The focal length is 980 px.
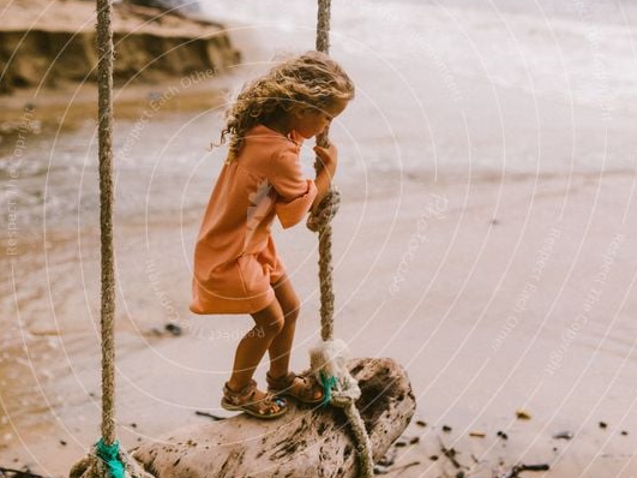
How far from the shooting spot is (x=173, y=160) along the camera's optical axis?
488 cm

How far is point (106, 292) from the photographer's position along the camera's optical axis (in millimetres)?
1604

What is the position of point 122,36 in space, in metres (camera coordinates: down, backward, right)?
(-1.26, -6.02, -1.22)

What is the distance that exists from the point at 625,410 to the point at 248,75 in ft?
14.8

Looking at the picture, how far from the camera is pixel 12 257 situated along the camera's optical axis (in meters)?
3.63

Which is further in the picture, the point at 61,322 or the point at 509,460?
the point at 61,322

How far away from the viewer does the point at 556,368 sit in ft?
9.64

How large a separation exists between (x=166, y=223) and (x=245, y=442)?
2398 millimetres

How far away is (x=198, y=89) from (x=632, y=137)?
263cm

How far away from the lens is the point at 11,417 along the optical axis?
2609mm

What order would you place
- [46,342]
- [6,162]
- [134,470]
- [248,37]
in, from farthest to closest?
[248,37] > [6,162] > [46,342] > [134,470]

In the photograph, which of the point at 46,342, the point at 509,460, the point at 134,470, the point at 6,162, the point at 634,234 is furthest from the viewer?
the point at 6,162

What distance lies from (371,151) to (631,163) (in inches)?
50.0

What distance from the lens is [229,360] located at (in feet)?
9.62

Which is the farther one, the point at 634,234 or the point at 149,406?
the point at 634,234

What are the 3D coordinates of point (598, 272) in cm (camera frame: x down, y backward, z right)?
(12, -361, 101)

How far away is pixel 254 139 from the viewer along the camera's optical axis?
168 centimetres

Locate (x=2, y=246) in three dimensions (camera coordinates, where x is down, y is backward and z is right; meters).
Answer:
(0.03, -3.72, -1.22)

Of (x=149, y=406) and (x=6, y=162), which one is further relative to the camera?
(x=6, y=162)

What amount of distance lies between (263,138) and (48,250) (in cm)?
229

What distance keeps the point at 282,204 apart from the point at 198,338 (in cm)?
151

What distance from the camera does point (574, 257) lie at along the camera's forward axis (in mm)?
3748

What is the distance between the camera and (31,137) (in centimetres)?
512
